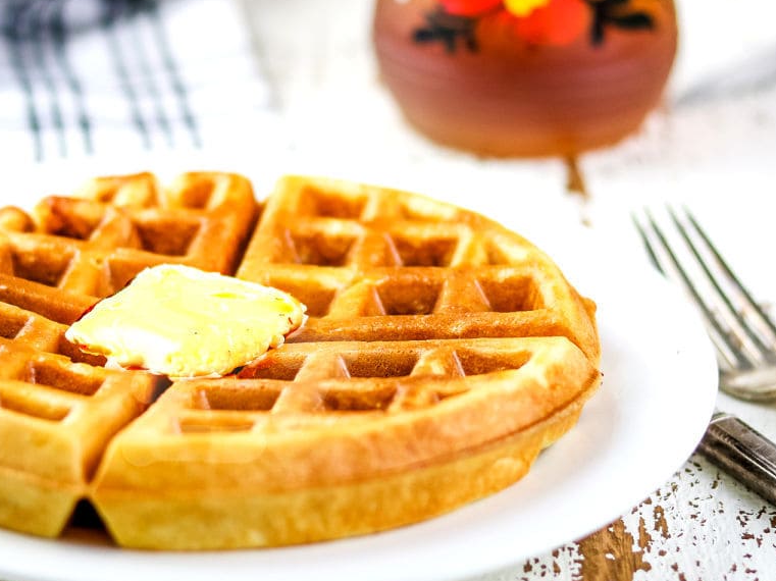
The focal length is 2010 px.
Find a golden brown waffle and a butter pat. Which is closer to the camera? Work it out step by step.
Golden brown waffle: at (222, 449), depth ≈ 37.2 cm
Butter pat: at (186, 323), depth ≈ 41.3 cm
Depths: 37.2 < 41.3
Closer: golden brown waffle
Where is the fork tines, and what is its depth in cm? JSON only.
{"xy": [715, 292], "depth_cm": 48.6}
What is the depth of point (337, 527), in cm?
37.2
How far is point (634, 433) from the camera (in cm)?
40.2
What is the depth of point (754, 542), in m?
0.407
